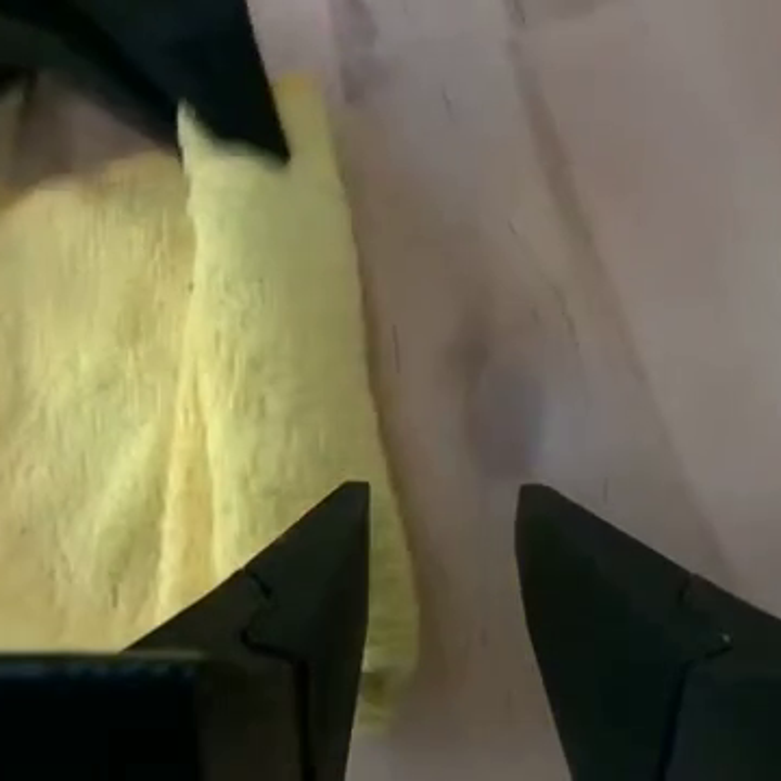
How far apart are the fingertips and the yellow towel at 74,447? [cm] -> 10.2 centimetres
